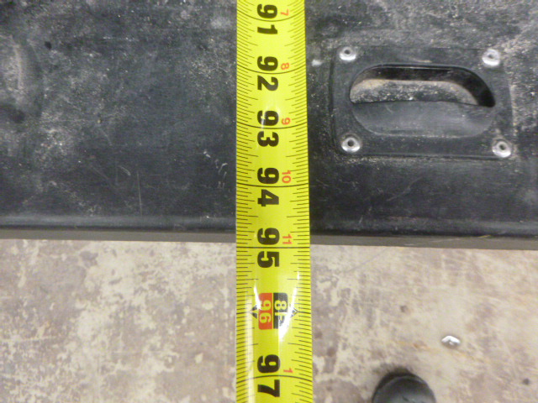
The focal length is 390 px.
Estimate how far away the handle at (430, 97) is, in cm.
18.6
